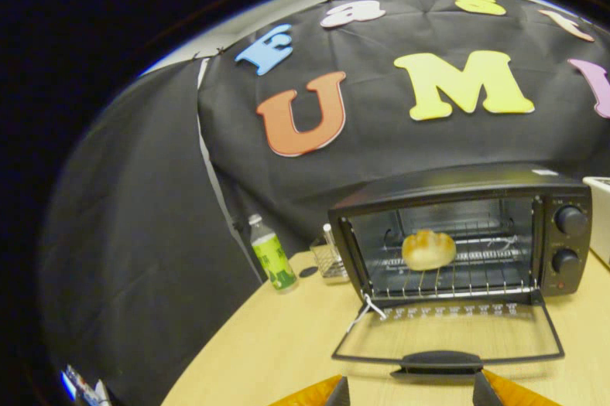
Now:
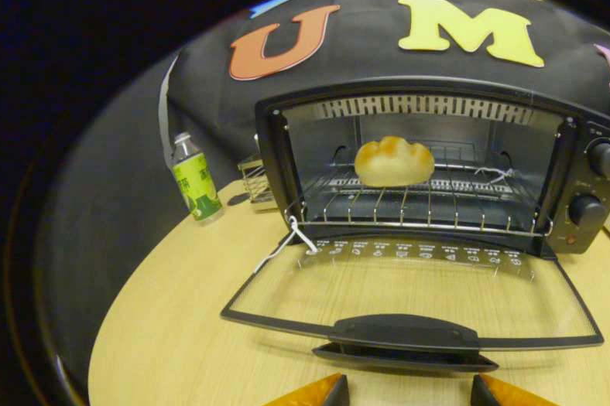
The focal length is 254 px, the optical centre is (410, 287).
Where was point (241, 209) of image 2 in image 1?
[314, 280]
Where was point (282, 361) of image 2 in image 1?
[365, 383]
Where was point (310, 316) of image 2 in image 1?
[385, 355]
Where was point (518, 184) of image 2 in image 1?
[521, 246]
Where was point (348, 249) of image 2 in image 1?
[405, 314]
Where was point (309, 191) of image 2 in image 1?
[370, 270]
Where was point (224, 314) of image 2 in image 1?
[327, 354]
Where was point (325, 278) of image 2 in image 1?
[390, 332]
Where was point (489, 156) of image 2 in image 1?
[501, 221]
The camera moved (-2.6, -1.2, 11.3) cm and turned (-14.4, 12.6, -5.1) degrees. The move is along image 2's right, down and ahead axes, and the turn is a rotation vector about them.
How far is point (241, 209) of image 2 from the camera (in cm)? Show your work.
Match in image 1: (314, 280)
Lens distortion: too large to triangulate
Depth by eye ≈ 36.4 cm
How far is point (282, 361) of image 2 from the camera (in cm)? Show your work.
Match in image 1: (365, 383)
Lens distortion: too large to triangulate
Depth by eye ≈ 17.0 cm
